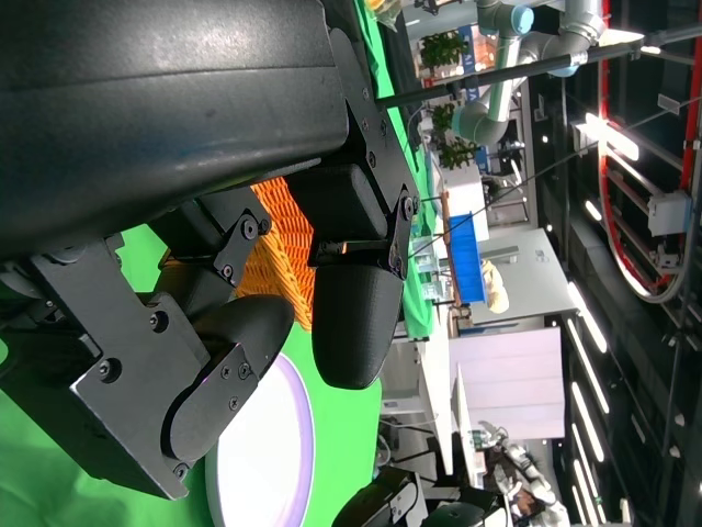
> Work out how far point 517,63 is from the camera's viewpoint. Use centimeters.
approx. 152 cm
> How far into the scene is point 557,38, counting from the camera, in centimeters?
approx. 151 cm
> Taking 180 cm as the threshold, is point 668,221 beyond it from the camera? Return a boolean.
true
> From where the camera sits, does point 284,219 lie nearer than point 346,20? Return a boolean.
true
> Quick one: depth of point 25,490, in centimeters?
approx. 23 cm
